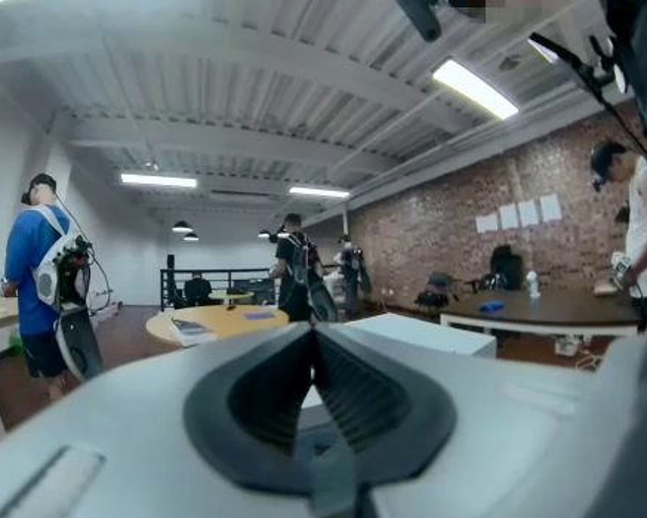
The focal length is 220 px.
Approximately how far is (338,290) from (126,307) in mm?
4683

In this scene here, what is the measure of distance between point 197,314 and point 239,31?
2122 millimetres

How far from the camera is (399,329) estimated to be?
17.63 inches

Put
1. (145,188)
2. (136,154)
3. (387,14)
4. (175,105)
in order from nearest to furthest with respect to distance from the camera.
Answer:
1. (387,14)
2. (175,105)
3. (136,154)
4. (145,188)

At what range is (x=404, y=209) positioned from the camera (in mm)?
3808

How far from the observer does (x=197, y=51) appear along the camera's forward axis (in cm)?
96.4

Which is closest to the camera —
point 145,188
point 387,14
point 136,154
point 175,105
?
point 387,14

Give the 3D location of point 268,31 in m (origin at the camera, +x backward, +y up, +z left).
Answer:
(-1.117, 1.685, 0.388)

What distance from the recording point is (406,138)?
2971mm

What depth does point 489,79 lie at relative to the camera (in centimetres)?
158.6

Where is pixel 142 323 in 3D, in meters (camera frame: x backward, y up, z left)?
(-3.182, -1.235, 3.034)

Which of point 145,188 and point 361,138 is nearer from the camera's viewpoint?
point 361,138

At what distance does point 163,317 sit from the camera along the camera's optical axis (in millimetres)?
1340

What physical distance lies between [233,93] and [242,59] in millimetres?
809

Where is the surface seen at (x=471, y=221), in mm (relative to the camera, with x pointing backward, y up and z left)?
(-2779, 450, -2040)

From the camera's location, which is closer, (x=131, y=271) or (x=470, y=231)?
(x=470, y=231)

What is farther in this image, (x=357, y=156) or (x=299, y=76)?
(x=357, y=156)

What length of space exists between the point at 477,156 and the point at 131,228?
643.1 centimetres

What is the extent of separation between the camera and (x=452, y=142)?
2407 millimetres

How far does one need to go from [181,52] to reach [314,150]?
2165 mm

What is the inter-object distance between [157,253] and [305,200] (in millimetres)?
3461

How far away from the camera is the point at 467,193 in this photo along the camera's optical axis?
2779mm

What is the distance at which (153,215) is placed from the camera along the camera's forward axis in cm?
400.9
